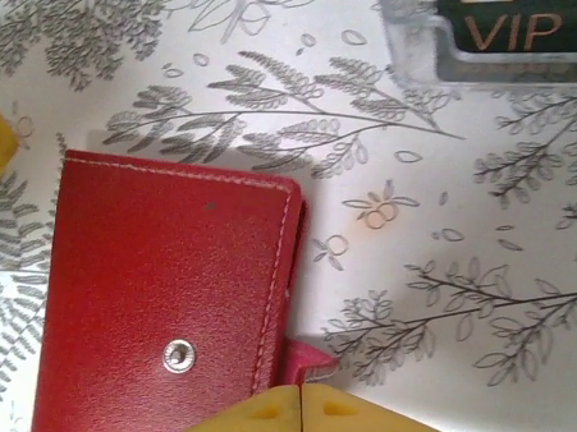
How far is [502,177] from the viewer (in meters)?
0.125

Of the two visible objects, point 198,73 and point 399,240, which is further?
point 198,73

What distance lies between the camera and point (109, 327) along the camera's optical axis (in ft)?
0.466

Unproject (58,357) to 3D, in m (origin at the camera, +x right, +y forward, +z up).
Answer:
(-0.068, 0.146, -0.041)

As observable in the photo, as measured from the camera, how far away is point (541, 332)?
0.121 metres

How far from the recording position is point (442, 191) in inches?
5.10

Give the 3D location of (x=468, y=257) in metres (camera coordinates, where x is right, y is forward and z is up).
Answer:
(0.046, 0.127, -0.011)

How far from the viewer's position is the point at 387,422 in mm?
74

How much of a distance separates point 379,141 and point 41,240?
0.120m

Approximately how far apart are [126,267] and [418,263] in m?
0.081

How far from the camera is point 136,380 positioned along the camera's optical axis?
0.452ft

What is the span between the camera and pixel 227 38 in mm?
152

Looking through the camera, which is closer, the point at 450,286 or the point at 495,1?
the point at 495,1

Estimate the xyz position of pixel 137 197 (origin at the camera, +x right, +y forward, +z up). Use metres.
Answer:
(-0.043, 0.142, 0.005)

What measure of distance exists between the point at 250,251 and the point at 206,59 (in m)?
0.063

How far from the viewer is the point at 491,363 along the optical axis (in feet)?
0.407

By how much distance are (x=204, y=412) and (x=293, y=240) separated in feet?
0.169

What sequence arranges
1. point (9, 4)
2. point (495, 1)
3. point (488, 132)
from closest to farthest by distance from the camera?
point (495, 1) → point (488, 132) → point (9, 4)

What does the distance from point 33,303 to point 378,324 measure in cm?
11.9

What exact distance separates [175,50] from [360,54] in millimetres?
59

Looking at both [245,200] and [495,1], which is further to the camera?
[245,200]

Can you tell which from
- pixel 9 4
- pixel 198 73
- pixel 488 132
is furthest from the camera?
pixel 9 4

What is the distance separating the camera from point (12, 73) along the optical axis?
0.590 feet
